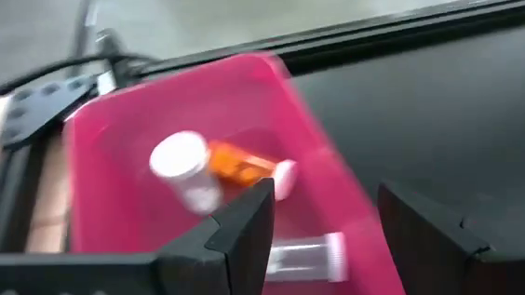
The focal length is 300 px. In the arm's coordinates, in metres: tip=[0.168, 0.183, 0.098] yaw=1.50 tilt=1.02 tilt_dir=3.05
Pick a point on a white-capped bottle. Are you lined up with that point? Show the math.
White-capped bottle: pixel (186, 169)
Spot straight below the gripper: (313, 256)
Gap right in the picture ≈ -0.068 m
Gap up in the picture ≈ 0.032 m
Picture right, in the arm's axes = (cos(yaw), sin(yaw)) = (cos(1.50), sin(1.50)) = (0.071, 0.997)
Picture up, in the arm's axes = (-sin(yaw), cos(yaw)) = (-0.997, 0.071)
Move = gap right × picture right + gap up × picture up = -0.068 × (0.071, 0.997) + 0.032 × (-0.997, 0.071) = (-0.037, -0.066) m
Target = tip + move = (0.168, 0.183) + (-0.037, -0.066) = (0.131, 0.117) m
Distance to move = √((-0.037)² + (-0.066)²) = 0.076 m
Lined up (within 0.02 m)? 0.076 ≥ 0.02, so no
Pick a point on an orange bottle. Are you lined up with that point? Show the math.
Orange bottle: pixel (236, 163)
Spot straight below the gripper: (313, 256)
Gap right in the picture ≈ -0.051 m
Gap up in the picture ≈ 0.063 m
Picture right, in the arm's axes = (cos(yaw), sin(yaw)) = (cos(1.50), sin(1.50)) = (0.071, 0.997)
Picture up, in the arm's axes = (-sin(yaw), cos(yaw)) = (-0.997, 0.071)
Move = gap right × picture right + gap up × picture up = -0.051 × (0.071, 0.997) + 0.063 × (-0.997, 0.071) = (-0.066, -0.046) m
Target = tip + move = (0.168, 0.183) + (-0.066, -0.046) = (0.102, 0.137) m
Distance to move = √((-0.066)² + (-0.046)²) = 0.080 m
Lined up (within 0.02 m)? 0.080 ≥ 0.02, so no
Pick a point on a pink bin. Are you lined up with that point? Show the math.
Pink bin: pixel (307, 145)
Spot straight below the gripper: (313, 256)
Gap right in the picture ≈ -0.004 m
Gap up in the picture ≈ 0.057 m
Picture right, in the arm's axes = (cos(yaw), sin(yaw)) = (cos(1.50), sin(1.50)) = (0.071, 0.997)
Picture up, in the arm's axes = (-sin(yaw), cos(yaw)) = (-0.997, 0.071)
Move = gap right × picture right + gap up × picture up = -0.004 × (0.071, 0.997) + 0.057 × (-0.997, 0.071) = (-0.057, 0.000) m
Target = tip + move = (0.168, 0.183) + (-0.057, 0.000) = (0.111, 0.183) m
Distance to move = √((-0.057)² + 0.000²) = 0.057 m
Lined up (within 0.02 m)? 0.057 ≥ 0.02, so no
